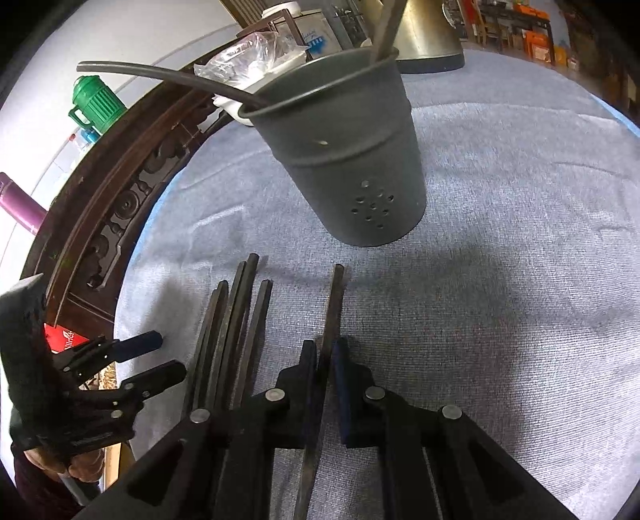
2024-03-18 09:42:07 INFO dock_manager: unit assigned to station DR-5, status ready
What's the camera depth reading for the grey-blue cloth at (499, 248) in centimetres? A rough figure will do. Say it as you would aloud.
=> eleven centimetres
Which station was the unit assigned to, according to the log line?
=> Station DR-5
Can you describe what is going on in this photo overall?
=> A black gripper reaches over a round table, closing in on a thin dark stick, with several similar sticks lying beside it. A grey holder with small holes stands further back with long dark sticks in it. Another black gripper is at the left, near a carved dark wooden chair.
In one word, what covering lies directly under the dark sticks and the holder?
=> Tablecloth
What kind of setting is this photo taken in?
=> It is an indoor room with a table and a carved wooden chair beside it.
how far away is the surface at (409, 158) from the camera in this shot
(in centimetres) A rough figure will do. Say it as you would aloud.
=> ten centimetres
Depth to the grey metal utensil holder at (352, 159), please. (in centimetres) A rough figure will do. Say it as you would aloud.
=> nine centimetres
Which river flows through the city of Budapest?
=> The Danube
